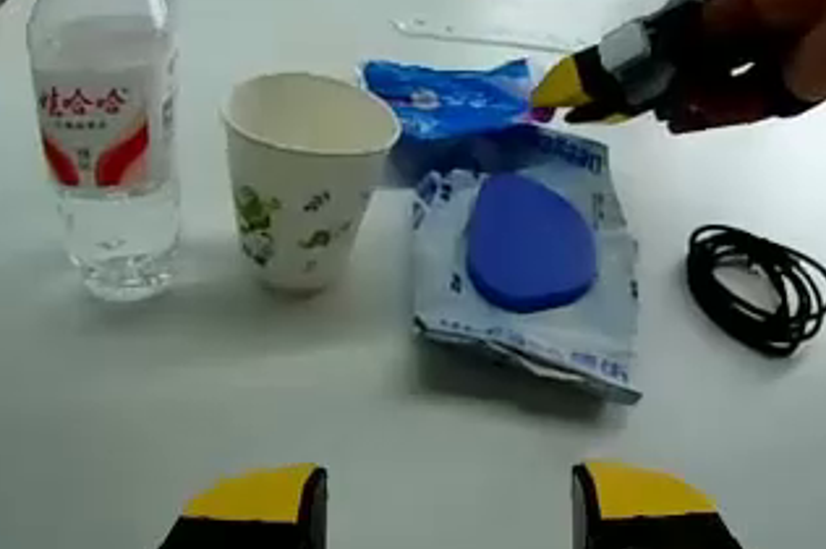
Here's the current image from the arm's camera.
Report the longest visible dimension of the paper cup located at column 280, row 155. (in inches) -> 3.6 inches
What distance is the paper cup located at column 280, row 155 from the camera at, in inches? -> 7.5 inches
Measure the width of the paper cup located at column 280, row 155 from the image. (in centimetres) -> 5.8 centimetres
